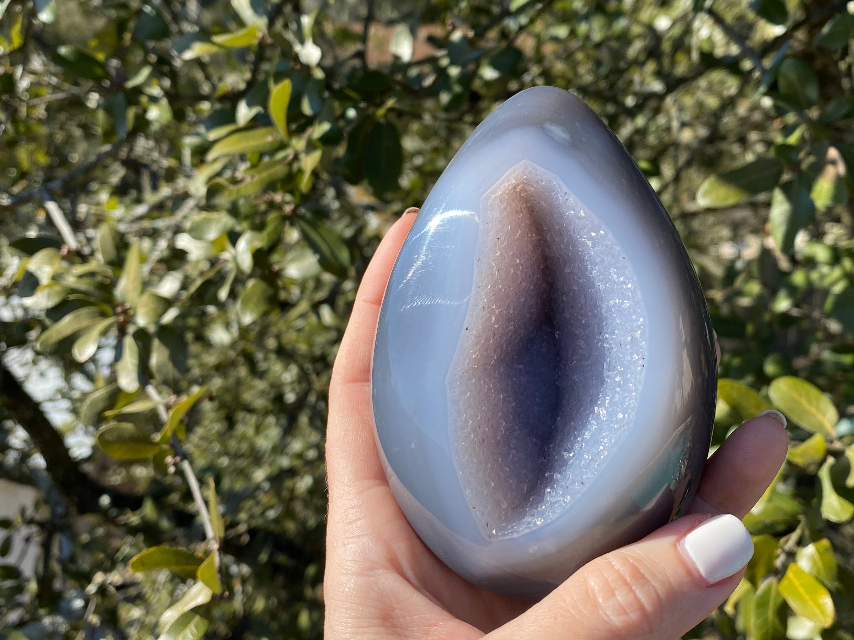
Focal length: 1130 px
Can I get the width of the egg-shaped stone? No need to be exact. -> In reality, the egg-shaped stone is 8cm wide.
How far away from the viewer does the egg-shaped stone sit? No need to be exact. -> The image puts the egg-shaped stone at a depth of 26cm.
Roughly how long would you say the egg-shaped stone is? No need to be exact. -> The overall length of the egg-shaped stone works out to 11cm.
